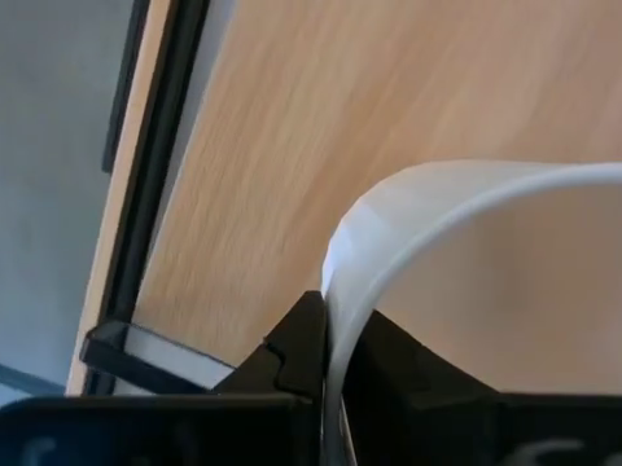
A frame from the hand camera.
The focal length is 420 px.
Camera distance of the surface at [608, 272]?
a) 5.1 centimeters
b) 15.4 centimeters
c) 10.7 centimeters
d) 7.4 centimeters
b
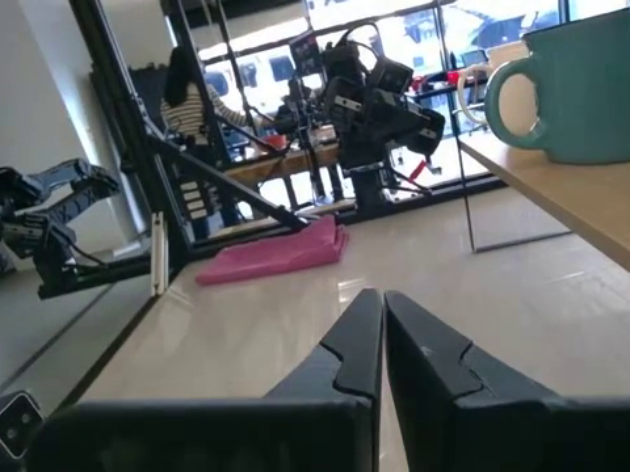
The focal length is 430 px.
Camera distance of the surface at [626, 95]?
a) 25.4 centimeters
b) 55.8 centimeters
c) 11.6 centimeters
a
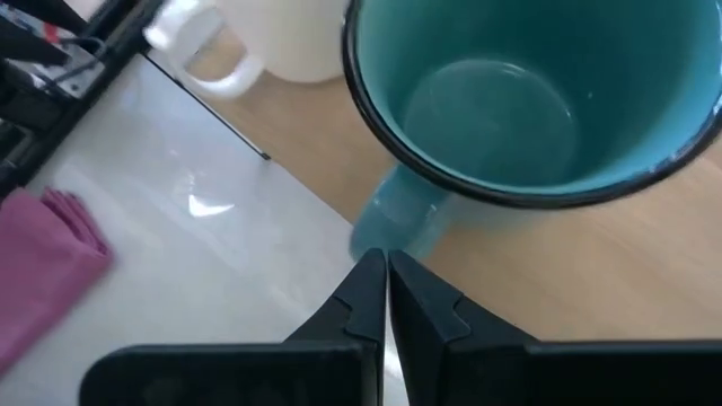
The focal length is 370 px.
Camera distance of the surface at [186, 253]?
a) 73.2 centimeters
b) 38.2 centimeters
b
